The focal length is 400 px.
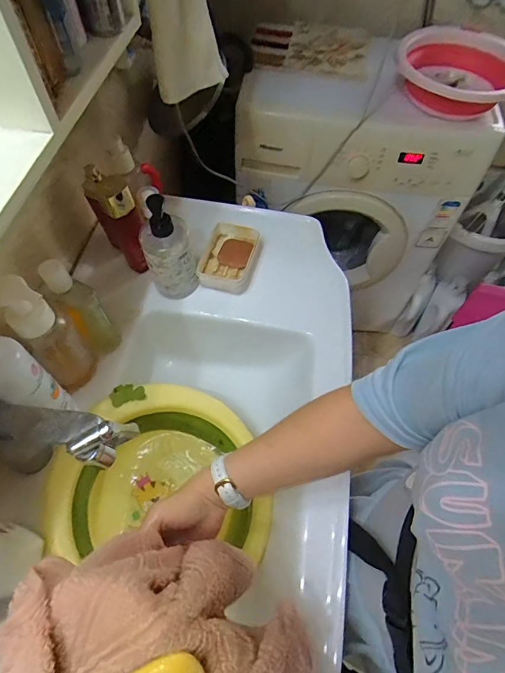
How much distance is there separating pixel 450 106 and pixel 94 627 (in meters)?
1.069

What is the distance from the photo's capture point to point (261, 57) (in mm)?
1027

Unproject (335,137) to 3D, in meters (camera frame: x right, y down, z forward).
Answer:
(0.195, -0.469, 0.942)

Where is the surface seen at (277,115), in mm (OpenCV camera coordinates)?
(54, -487, 880)

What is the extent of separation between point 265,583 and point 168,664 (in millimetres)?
267

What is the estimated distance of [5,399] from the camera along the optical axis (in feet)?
1.395

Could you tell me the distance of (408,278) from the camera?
1.453m

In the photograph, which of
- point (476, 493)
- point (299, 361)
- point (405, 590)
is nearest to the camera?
point (476, 493)

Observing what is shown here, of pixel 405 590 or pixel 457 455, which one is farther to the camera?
pixel 405 590

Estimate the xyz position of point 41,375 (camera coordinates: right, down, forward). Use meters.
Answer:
(-0.242, 0.045, 0.460)

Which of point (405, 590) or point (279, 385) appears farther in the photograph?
point (279, 385)

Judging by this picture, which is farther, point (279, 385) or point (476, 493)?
point (279, 385)

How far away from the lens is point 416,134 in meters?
0.942

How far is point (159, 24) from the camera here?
1.765ft

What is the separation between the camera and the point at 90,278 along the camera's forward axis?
66.9 centimetres

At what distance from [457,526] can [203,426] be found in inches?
16.46

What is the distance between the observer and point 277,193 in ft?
3.503

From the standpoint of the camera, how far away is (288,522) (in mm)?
502

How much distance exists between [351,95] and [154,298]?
0.772m

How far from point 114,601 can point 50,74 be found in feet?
1.414

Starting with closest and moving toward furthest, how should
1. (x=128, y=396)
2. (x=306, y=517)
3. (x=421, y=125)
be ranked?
(x=306, y=517) → (x=128, y=396) → (x=421, y=125)

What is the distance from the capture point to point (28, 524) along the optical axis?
1.576 feet

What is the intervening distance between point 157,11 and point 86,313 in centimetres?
40.6
